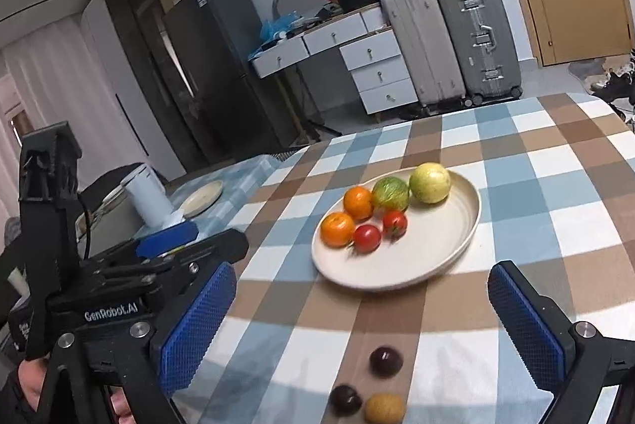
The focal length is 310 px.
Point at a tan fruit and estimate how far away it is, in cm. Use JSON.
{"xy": [385, 410], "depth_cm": 16.3}
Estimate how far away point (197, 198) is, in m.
0.982
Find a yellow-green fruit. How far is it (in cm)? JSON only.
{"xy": [429, 181], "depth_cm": 34.6}
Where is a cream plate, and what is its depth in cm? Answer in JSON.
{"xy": [441, 231], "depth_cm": 32.5}
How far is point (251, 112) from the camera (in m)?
2.123
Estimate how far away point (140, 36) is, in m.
2.023
